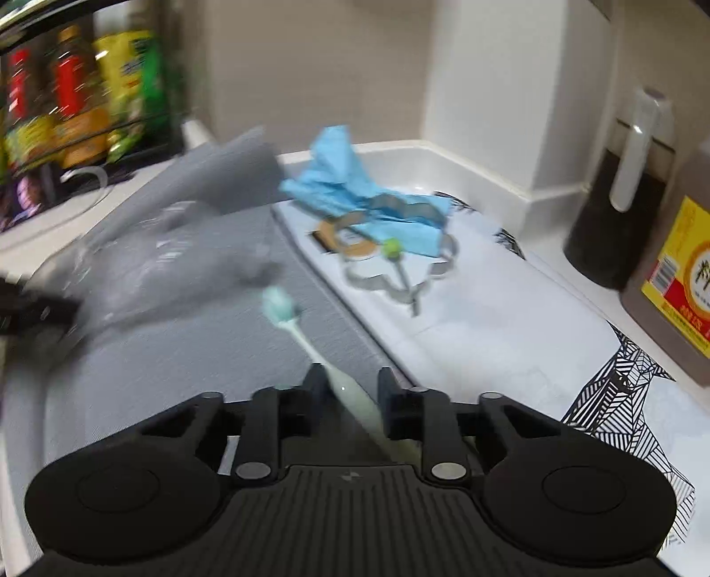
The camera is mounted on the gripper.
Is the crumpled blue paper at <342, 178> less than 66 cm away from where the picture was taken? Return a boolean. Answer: true
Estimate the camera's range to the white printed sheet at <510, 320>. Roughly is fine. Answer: roughly 21 cm
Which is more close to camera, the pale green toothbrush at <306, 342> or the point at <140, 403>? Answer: the point at <140, 403>
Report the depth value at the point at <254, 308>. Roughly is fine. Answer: roughly 21 cm
